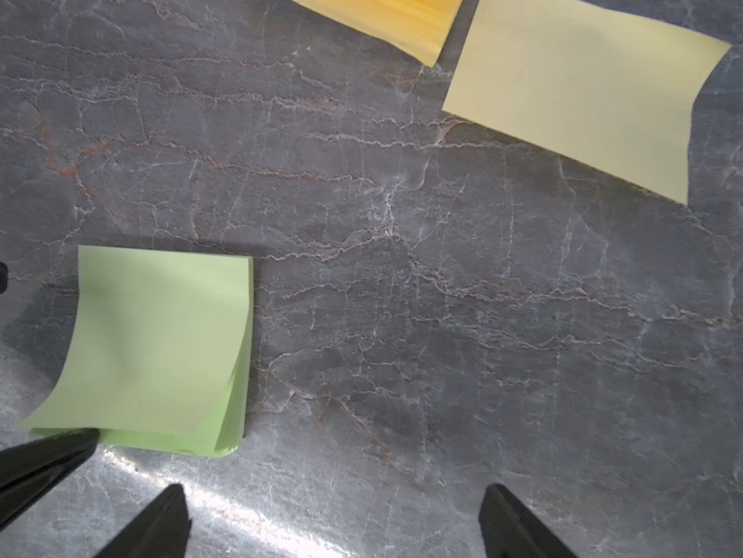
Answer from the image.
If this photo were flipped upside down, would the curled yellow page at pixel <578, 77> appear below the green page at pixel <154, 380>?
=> Yes
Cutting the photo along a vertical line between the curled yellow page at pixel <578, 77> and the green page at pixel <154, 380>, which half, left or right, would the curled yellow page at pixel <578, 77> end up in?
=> Right
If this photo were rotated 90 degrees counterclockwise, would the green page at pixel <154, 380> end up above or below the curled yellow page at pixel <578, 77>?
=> Below
